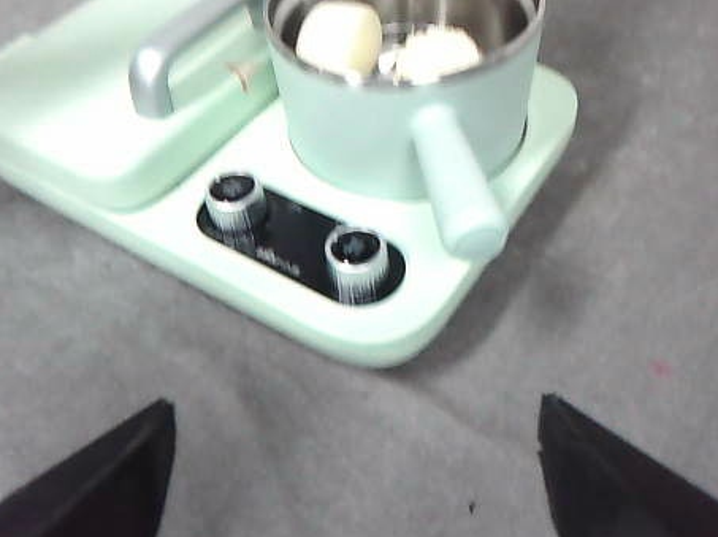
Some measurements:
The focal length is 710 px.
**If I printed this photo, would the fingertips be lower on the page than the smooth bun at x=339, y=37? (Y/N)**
Y.

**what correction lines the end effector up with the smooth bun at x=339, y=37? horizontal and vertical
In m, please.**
Needs 0.009 meters left and 0.037 meters up to point at the smooth bun at x=339, y=37.

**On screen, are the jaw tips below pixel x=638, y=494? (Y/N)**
N.

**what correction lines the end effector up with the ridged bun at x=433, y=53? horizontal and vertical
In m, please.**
Needs 0.044 meters right and 0.030 meters up to point at the ridged bun at x=433, y=53.

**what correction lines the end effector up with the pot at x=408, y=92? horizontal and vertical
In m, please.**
Needs 0.026 meters right and 0.016 meters up to point at the pot at x=408, y=92.

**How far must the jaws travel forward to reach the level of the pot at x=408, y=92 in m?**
Roughly 0.256 meters.

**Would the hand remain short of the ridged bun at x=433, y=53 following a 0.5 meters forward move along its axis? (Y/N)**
N.

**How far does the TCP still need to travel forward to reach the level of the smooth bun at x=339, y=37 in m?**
0.330 meters more.

